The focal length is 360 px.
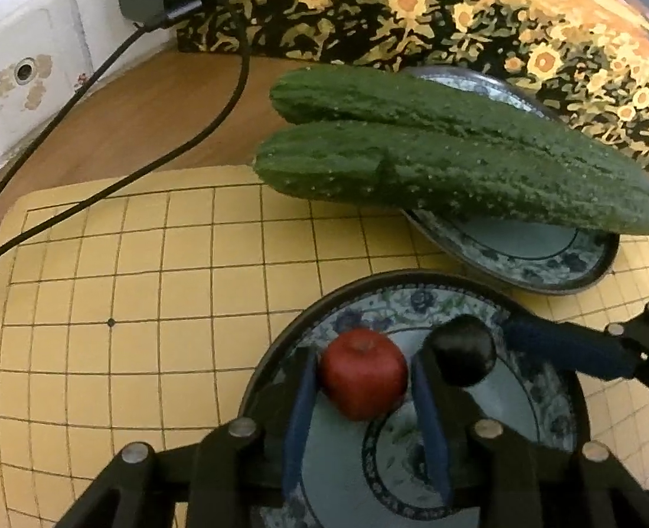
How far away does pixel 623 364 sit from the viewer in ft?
0.314

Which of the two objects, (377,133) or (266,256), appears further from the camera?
(266,256)

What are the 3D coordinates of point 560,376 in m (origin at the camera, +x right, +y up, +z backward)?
(0.106, -0.051, -0.132)

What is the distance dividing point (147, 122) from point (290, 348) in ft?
0.558

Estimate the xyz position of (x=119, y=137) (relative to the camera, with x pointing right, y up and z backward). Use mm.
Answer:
(-129, 77, -189)

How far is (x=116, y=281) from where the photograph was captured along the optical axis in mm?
145

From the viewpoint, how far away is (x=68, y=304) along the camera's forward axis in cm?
13.7

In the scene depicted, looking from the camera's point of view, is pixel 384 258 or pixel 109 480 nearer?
pixel 109 480

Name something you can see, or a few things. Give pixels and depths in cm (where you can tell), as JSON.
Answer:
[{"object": "small red fruit", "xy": [364, 372], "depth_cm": 10.5}, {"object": "yellow grid mat", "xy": [140, 288], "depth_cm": 14.5}, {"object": "black cable", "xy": [191, 144]}]

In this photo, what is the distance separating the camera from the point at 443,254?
6.70 inches

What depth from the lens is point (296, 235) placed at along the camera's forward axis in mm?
166

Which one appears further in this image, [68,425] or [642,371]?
[68,425]

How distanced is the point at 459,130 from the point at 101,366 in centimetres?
18.4

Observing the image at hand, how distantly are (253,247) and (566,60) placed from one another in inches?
9.96

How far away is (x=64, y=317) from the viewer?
134mm

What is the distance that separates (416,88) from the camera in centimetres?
14.2

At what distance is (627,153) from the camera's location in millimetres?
247

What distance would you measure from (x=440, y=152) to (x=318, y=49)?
16.3 cm
